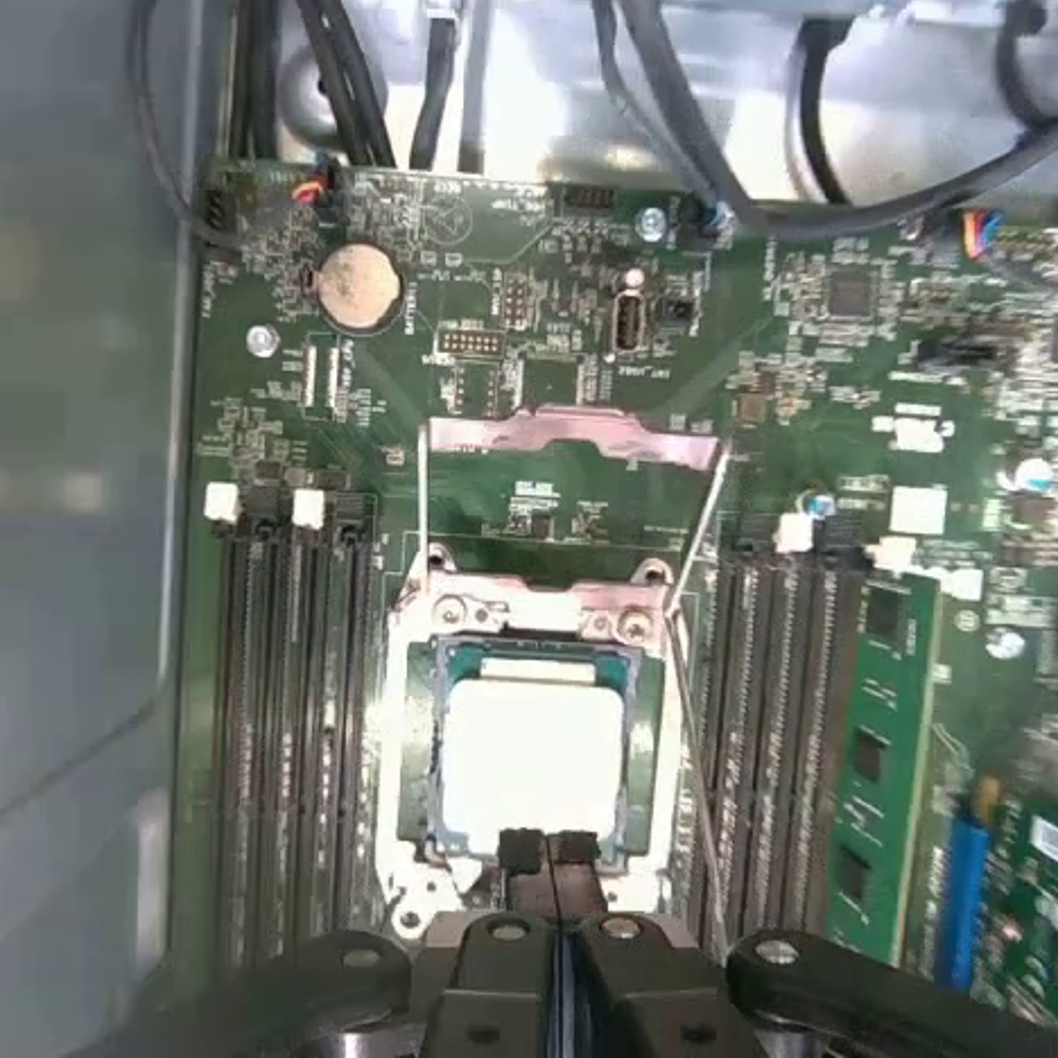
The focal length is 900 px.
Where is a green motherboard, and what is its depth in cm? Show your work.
Location: (482, 396)
Endpoints: (695, 926), (717, 230)
Size in the image = sqrt((717 - 695)^2 + (926 - 230)^2) = 696 px
Real size: about 17.8 cm
Depth = focal length * real size / size in the image = 900 * 17.8 / 696 = 23.0 cm
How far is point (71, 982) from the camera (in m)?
0.184
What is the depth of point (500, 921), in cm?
11.7
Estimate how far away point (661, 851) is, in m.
0.232
